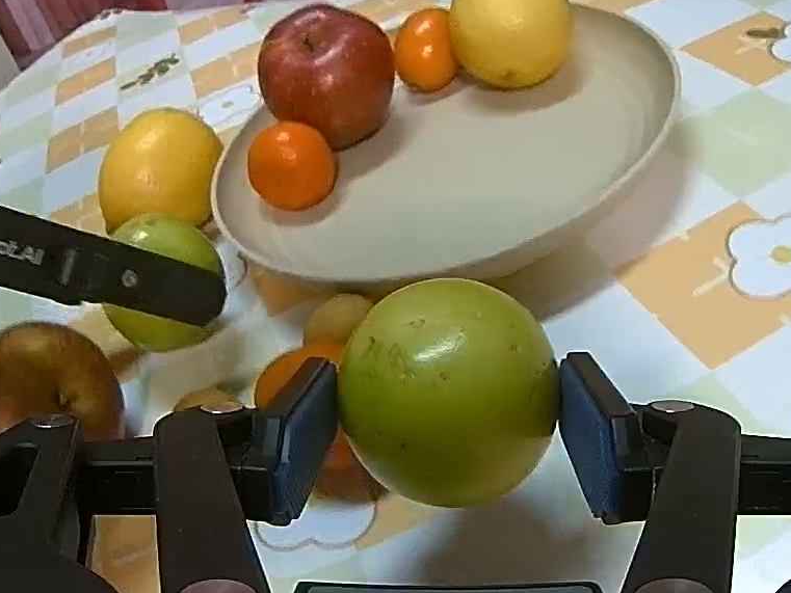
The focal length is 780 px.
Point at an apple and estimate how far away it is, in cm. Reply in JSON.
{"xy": [324, 61], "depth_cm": 32.0}
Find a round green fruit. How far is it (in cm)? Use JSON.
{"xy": [445, 375], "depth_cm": 12.5}
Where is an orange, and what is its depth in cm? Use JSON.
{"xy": [289, 160], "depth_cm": 30.9}
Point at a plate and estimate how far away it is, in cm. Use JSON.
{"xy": [474, 179], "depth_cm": 31.1}
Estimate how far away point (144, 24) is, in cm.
62.3
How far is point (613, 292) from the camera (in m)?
0.246
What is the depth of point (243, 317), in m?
0.288
